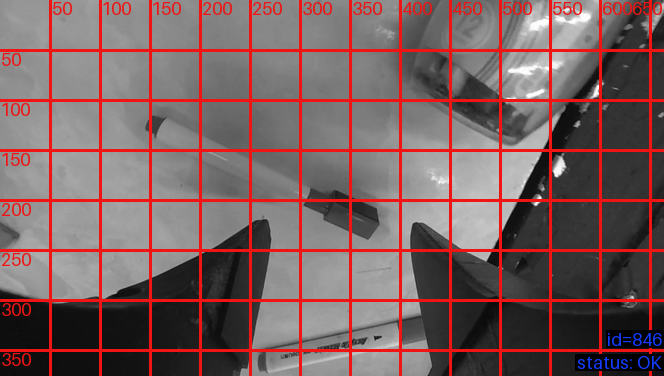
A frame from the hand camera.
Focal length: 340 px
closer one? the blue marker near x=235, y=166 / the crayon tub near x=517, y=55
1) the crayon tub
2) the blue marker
1
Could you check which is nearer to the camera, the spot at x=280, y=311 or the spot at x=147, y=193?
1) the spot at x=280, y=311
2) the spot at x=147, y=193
2
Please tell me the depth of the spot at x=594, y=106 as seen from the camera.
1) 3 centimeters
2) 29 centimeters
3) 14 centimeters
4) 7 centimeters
3
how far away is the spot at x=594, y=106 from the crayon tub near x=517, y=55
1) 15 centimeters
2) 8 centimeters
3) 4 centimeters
2
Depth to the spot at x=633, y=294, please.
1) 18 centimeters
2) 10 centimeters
1
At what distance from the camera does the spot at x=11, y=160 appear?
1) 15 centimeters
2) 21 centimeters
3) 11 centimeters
1
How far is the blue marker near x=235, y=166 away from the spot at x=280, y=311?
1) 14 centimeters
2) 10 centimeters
2
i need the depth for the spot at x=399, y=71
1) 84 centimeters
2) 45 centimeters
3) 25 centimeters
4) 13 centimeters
4
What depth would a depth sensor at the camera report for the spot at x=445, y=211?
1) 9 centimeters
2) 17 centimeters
2
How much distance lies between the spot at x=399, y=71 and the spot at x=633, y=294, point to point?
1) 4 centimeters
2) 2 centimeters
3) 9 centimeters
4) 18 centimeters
4
